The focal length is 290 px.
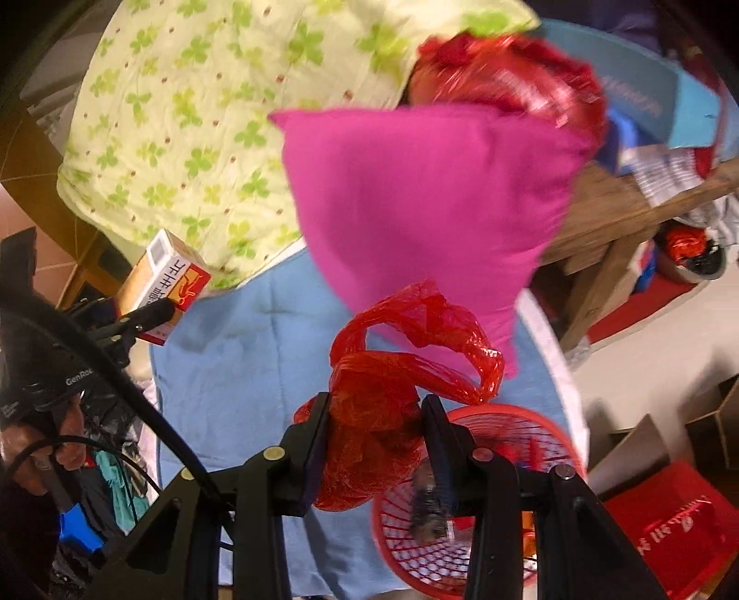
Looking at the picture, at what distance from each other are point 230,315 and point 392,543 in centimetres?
68.6

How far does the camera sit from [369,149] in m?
0.208

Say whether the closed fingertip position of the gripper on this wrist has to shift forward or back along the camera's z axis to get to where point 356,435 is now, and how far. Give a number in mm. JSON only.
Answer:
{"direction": "back", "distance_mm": 31}

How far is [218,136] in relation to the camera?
2.091 feet

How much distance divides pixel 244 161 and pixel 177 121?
291mm

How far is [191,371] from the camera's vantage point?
0.681 m

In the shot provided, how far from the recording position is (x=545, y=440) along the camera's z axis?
265mm

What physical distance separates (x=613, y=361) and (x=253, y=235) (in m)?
1.214

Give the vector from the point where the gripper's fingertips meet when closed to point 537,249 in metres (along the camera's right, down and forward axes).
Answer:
(0.110, -0.087, 0.036)

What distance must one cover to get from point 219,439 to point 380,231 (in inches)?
23.55

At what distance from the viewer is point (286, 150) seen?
311 millimetres

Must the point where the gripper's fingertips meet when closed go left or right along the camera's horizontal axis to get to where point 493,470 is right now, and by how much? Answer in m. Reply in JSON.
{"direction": "right", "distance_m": 0.032}

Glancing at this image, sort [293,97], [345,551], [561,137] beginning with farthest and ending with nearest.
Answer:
[293,97]
[345,551]
[561,137]

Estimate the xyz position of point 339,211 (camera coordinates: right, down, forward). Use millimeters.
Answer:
(-36, -116, 274)

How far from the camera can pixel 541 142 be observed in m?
0.107

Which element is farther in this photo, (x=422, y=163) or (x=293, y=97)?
(x=293, y=97)

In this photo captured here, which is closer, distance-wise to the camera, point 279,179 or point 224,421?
point 224,421

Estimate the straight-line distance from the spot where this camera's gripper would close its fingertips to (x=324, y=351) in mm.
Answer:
427

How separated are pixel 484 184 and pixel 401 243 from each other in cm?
9.5

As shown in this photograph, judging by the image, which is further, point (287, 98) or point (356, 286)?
point (287, 98)

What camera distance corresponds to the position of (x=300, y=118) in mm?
284

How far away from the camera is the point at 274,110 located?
1.907 feet

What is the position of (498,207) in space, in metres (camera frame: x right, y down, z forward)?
(0.075, -0.071, 0.151)

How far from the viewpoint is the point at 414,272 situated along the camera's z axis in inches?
9.57

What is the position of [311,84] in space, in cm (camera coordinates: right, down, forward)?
(-12.1, -46.1, 39.0)

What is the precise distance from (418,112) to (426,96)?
3.25 inches

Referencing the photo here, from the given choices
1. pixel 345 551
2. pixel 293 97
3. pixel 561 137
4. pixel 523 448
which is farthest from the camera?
pixel 293 97
